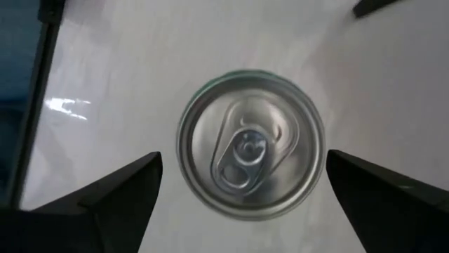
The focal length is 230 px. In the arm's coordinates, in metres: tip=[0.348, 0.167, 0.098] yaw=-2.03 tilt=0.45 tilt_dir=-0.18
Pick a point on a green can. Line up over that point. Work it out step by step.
Green can: at (250, 143)
Spot straight below the gripper: (248, 154)
Offset right in the picture ≈ 0.002 m
Offset up in the picture ≈ 0.010 m
Picture right, in the arm's axes = (cos(yaw), sin(yaw)) = (cos(-2.03), sin(-2.03)) = (-0.443, -0.896)
Picture up, in the arm's axes = (-sin(yaw), cos(yaw)) = (0.896, -0.443)
Move = offset right * picture right + offset up * picture up = 0.002 * (-0.443, -0.896) + 0.010 * (0.896, -0.443) = (0.008, -0.006) m
Goal = tip + move = (0.348, 0.167) + (0.008, -0.006) = (0.356, 0.161) m
Length of the move = sqrt(0.008^2 + (-0.006)^2) = 0.010 m
Already lined up (within 0.02 m)? 0.010 < 0.02, so yes
